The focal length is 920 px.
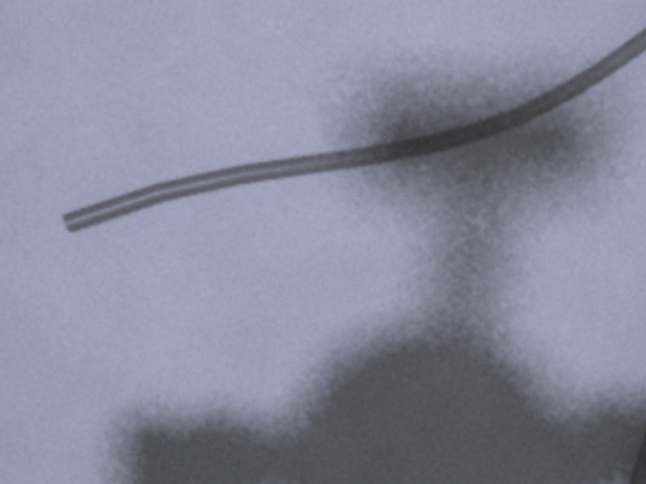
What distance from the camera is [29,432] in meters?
0.259

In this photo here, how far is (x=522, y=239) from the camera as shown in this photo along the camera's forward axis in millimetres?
259

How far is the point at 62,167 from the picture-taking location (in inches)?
9.75

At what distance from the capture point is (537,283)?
0.262 m

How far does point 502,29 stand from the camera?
0.816 feet

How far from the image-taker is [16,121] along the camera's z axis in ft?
0.804
